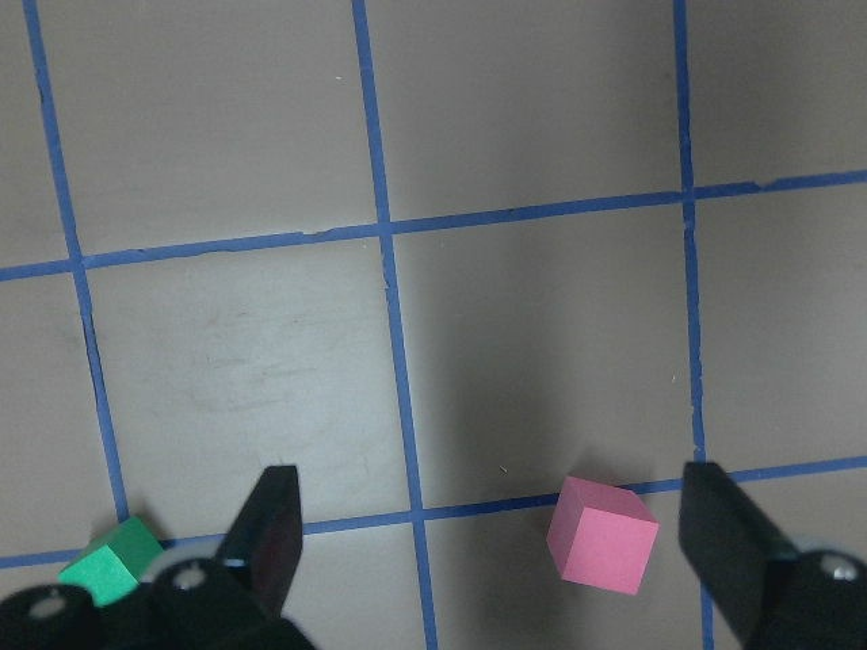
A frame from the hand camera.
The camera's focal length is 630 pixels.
Determine the axial distance between the fingertips and the green cube at (110, 568).
A) 12.4 centimetres B) 27.1 centimetres C) 5.7 centimetres D) 59.4 centimetres
-> B) 27.1 centimetres
L/R offset to the pink cube at (603, 528) from the tips?
A) 10.1 centimetres left B) 10.1 centimetres right
-> B) 10.1 centimetres right
What's the left-right and up-down distance between where the gripper is pointing and the green cube at (110, 568)?
A) 26.8 centimetres left, then 20.6 centimetres down B) 26.8 centimetres right, then 20.6 centimetres up C) 26.8 centimetres right, then 20.6 centimetres down D) 26.8 centimetres left, then 20.6 centimetres up
-> A) 26.8 centimetres left, then 20.6 centimetres down
depth from camera for the pink cube at (603, 528)
A) 74.3 centimetres B) 47.3 centimetres
-> B) 47.3 centimetres
Please tell me if, in the camera image, the end effector must shift up or down to be aimed at the pink cube at (603, 528).
A) down B) up
-> A) down
